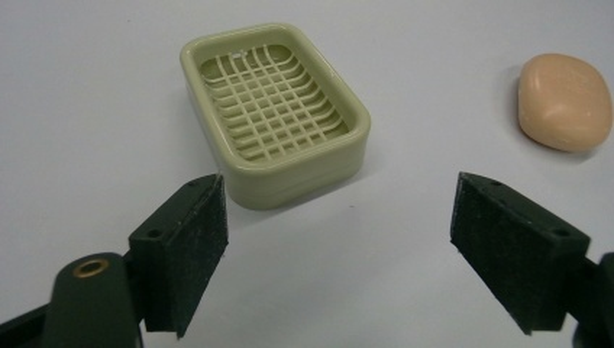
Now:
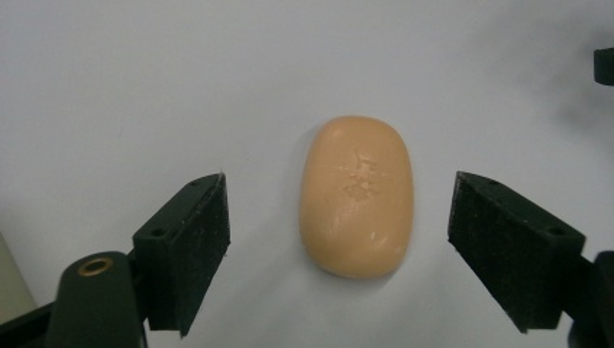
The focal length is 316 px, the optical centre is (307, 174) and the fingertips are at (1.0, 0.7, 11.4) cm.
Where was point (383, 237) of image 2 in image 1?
[597, 119]
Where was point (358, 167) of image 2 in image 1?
[576, 76]
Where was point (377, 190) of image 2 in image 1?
[591, 90]
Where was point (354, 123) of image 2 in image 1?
[560, 57]
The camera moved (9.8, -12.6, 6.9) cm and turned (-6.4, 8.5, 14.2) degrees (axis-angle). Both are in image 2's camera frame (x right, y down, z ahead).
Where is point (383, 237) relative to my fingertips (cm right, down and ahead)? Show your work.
Same point in image 1: (597, 119)
Lens distortion: small
Without the rotation = (597, 119) rotated by (6.4, -8.5, -14.2) degrees = (505, 31)
Parallax in y = 31 − 237 = -206 px
Pixels from centre = 31 − 174 = -143 px
Depth = (focal length × move down − pixels from centre × move ahead) ÷ parallax = (316 × (-12.6) − (-143) × 6.9) ÷ (-206) = (-3981.6 − (-986.7)) ÷ (-206) = -2994.9 ÷ (-206) = 14.5 cm
Right of the camera = (x − centre x) × depth ÷ focal length = (383 − 307) × 14.5 ÷ 316 = 3.5 cm
Down from the camera = (y − centre y) × depth ÷ focal length = (237 − 174) × 14.5 ÷ 316 = 2.9 cm
Offset = (right, down, depth) − fingertips = (3.5, 2.9, 14.5) − (1.0, 0.7, 11.4) = (2.5, 2.2, 3.1) cm
If I closed now, would that point be between the fingertips? no
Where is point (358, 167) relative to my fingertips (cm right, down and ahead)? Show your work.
Same point in image 1: (576, 76)
Lens distortion: small
Without the rotation = (576, 76) rotated by (6.4, -8.5, -14.2) degrees = (482, -7)
Parallax in y = -7 − 167 = -174 px
Pixels from centre = -7 − 174 = -181 px
Depth = (focal length × move down − pixels from centre × move ahead) ÷ parallax = (316 × (-12.6) − (-181) × 6.9) ÷ (-174) = (-3981.6 − (-1248.9)) ÷ (-174) = -2732.7 ÷ (-174) = 15.7 cm
Right of the camera = (x − centre x) × depth ÷ focal length = (358 − 307) × 15.7 ÷ 316 = 2.5 cm
Down from the camera = (y − centre y) × depth ÷ focal length = (167 − 174) × 15.7 ÷ 316 = -0.3 cm
Offset = (right, down, depth) − fingertips = (2.5, -0.3, 15.7) − (1.0, 0.7, 11.4) = (1.5, -1.0, 4.3) cm
If I closed now, would that point be between the fingertips? no
